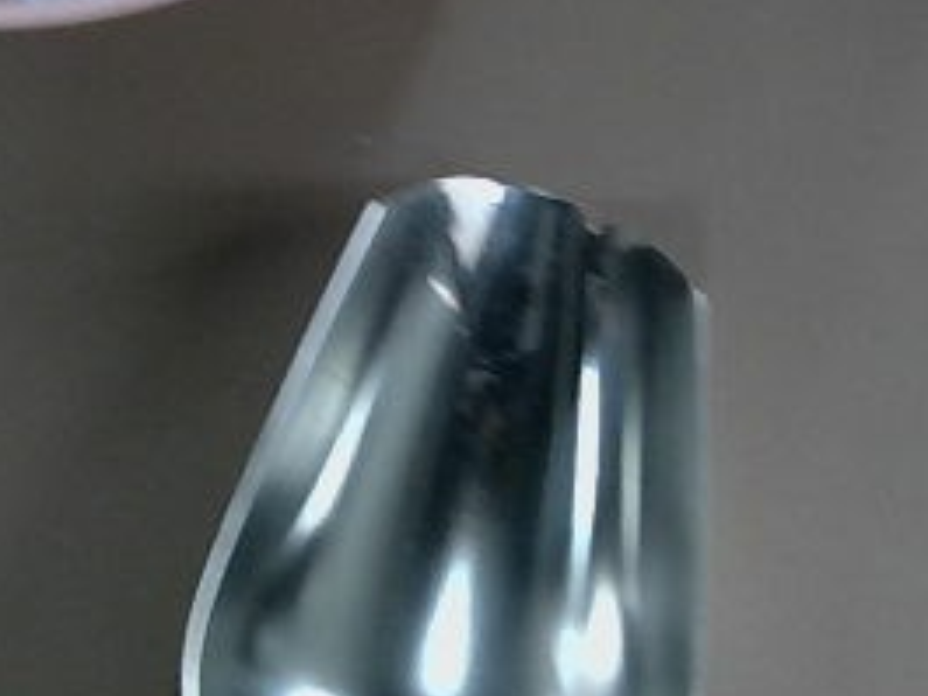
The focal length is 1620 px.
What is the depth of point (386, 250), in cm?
31.2
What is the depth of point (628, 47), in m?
0.343
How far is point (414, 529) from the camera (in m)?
0.310
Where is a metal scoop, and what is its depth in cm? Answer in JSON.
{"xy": [439, 683], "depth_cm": 30.9}
